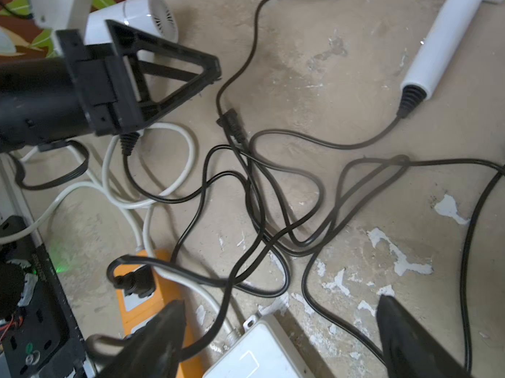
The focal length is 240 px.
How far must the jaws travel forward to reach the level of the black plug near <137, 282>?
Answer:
10.6 centimetres
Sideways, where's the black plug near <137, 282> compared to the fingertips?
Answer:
left by 14.1 centimetres
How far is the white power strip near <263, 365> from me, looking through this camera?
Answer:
20.9 centimetres
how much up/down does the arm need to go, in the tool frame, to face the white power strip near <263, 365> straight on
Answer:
down by 14.2 centimetres
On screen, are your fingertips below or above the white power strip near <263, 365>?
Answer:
above
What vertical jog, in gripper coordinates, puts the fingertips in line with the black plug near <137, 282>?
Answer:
down by 10.7 centimetres
